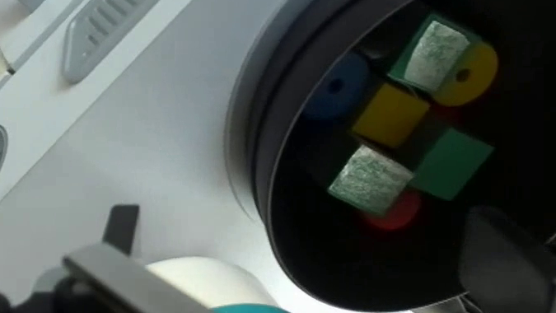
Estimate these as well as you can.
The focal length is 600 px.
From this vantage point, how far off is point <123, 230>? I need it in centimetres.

13.6

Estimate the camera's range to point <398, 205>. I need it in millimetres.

315

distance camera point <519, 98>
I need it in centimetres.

31.3

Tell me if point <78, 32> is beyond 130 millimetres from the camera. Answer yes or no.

Yes

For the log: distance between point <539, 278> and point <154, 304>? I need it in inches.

3.3

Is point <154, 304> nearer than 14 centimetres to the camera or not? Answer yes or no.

Yes

